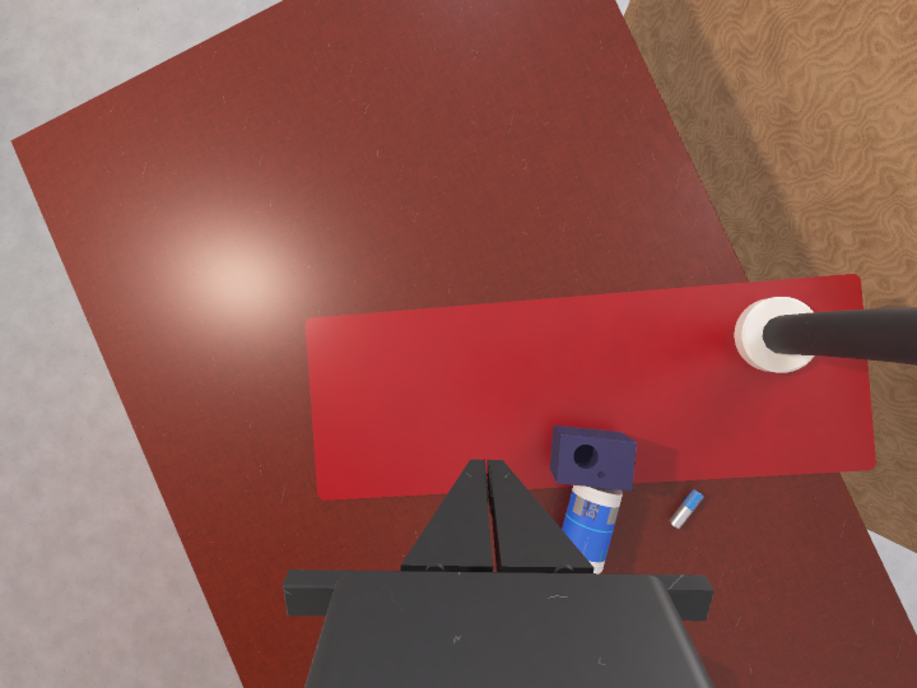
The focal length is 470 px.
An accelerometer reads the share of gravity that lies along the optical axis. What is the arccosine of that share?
4 degrees
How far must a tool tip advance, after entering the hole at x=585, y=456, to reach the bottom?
3 centimeters
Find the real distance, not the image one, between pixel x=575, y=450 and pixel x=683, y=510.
17 centimeters
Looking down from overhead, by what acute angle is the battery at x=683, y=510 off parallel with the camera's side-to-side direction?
53 degrees
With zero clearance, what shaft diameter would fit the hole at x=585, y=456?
3 centimeters
